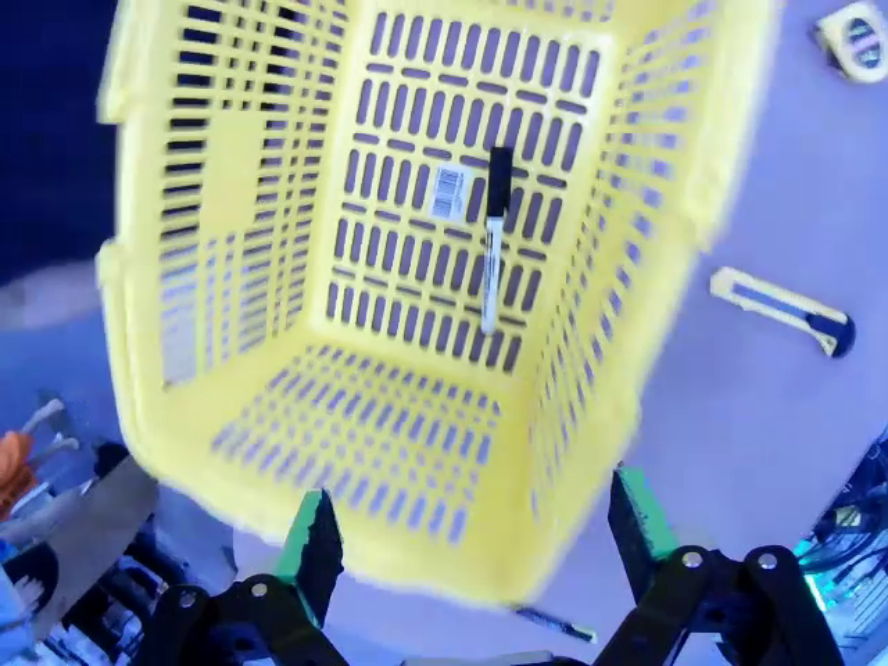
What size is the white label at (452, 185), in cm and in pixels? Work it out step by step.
True span ≈ 3.9 cm
Opposite edges: (445, 220), (456, 167)
Apparent span = √((456 - 445)² + (220 - 167)²) = 54 px
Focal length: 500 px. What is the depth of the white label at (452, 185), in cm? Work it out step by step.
Distance from the camera = focal length × true span / apparent span = 500 × 3.9 / 54 = 36.1 cm
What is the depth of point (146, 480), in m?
1.549
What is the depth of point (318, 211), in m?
0.371
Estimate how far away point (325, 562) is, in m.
0.121
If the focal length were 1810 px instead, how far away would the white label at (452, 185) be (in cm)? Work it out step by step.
Distance from the camera = focal length × true span / apparent span = 1810 × 3.9 / 54 = 130.7 cm
